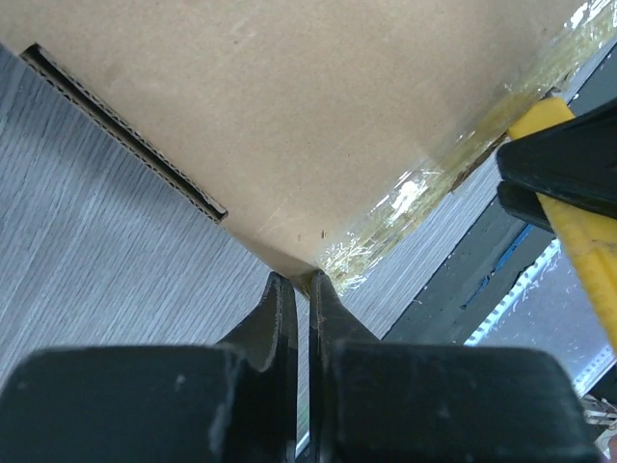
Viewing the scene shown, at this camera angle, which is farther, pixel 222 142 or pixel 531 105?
pixel 531 105

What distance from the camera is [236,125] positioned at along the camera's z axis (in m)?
0.099

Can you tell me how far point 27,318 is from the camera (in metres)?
0.166

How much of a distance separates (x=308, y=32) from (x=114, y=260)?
132 millimetres

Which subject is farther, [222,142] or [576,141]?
[576,141]

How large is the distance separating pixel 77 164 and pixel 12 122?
2.4 cm

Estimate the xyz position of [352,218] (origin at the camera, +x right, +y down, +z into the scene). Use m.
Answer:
(0.015, -0.005, 0.133)

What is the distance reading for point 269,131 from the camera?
10.3cm

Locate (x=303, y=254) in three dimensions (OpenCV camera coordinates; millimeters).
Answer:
(-2, 7, 131)

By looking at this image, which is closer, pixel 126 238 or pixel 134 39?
pixel 134 39

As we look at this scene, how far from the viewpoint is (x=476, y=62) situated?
118mm

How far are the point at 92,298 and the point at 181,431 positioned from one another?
0.172m

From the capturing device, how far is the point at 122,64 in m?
0.083

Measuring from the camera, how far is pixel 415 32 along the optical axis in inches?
4.19

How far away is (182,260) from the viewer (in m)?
0.186

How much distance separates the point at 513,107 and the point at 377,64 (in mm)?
60

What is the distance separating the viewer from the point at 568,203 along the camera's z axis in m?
0.122

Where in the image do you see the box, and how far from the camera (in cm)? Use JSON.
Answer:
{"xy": [289, 116], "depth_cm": 10.4}
